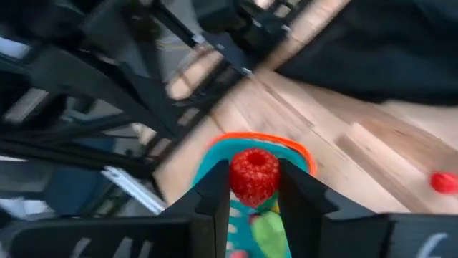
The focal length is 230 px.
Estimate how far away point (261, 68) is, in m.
0.460
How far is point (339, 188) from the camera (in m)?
0.322
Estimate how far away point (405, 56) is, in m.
0.307
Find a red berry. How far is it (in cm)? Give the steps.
Location: (253, 175)
Opposite edges: (255, 148), (255, 207)
Size in pixels = 207 − 148 = 59 px
Actual size ≈ 2.6 cm
Depth = focal length × actual size / size in pixels = 230 × 2.6 / 59 = 10.1 cm
